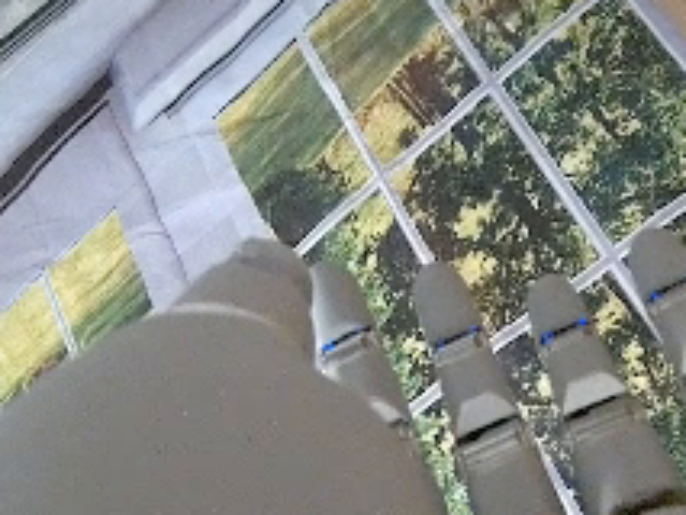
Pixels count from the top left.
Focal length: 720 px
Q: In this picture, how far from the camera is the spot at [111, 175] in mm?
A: 910 mm
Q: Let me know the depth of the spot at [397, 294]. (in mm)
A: 670 mm
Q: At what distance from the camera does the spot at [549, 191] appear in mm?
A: 625 mm
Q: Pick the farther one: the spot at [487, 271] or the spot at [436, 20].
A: The spot at [436, 20]
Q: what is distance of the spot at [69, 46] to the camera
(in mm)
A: 1018 mm
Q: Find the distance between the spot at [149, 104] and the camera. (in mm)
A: 914 mm
